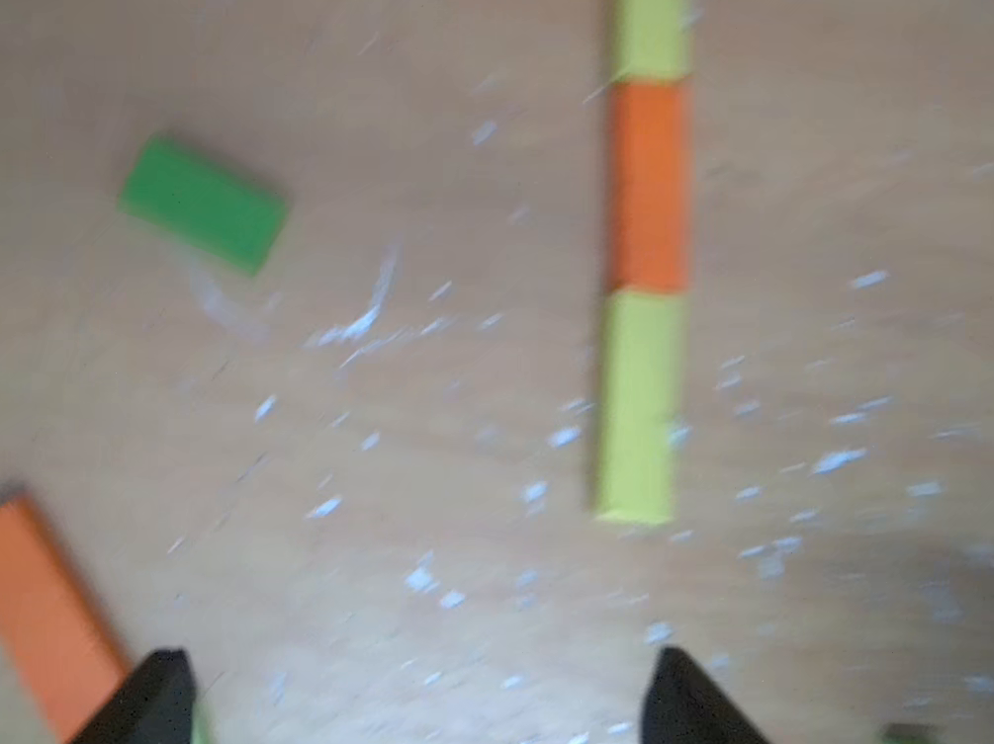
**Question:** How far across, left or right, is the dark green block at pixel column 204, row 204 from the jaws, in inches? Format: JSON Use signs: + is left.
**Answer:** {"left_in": 3}

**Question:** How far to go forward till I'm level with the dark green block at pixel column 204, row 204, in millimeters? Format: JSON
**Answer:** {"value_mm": 194}

